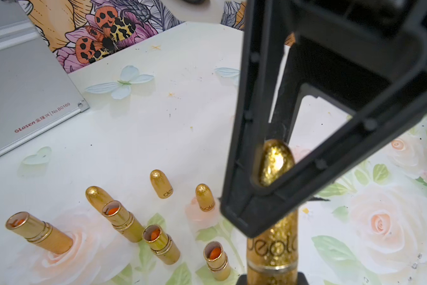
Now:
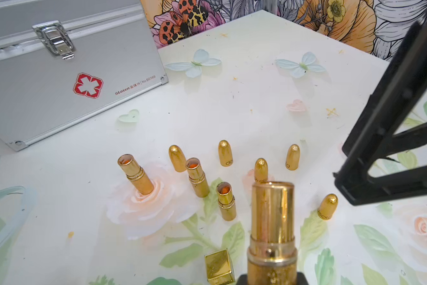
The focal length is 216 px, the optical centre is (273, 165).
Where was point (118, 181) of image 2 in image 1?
[21, 243]
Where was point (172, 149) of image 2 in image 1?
[89, 191]
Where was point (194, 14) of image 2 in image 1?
[117, 27]
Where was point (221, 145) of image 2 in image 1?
[154, 176]
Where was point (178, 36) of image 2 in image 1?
[102, 53]
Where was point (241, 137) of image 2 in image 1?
[178, 160]
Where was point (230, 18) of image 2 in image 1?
[163, 28]
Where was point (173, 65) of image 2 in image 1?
[96, 87]
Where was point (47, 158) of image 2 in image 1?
out of view
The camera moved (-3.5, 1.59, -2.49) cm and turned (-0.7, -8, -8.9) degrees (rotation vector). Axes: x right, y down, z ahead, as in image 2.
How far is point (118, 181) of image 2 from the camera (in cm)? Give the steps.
In image 1: (21, 243)
Lens distortion: small
Corrected for the turn = (21, 243) rotated by (0.7, 8, 8.9) degrees = (76, 198)
Parallax in x = 76 − 118 = -42 px
Pixels from centre = 76 − 273 = -197 px
Depth = (focal length × move right − pixels from centre × move ahead) / parallax = (216 × (-3.5) − (-197) × (-2.49)) / (-42) = (-756 − 490.53) / (-42) = -1246.53 / (-42) = 29.7 cm
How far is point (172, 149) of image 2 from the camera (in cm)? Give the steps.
In image 1: (89, 191)
Lens distortion: small
Corrected for the turn = (89, 191) rotated by (0.7, 8, 8.9) degrees = (134, 162)
Parallax in x = 134 − 172 = -38 px
Pixels from centre = 134 − 273 = -139 px
Depth = (focal length × move right − pixels from centre × move ahead) / parallax = (216 × (-3.5) − (-139) × (-2.49)) / (-38) = (-756 − 346.11) / (-38) = -1102.11 / (-38) = 29.0 cm
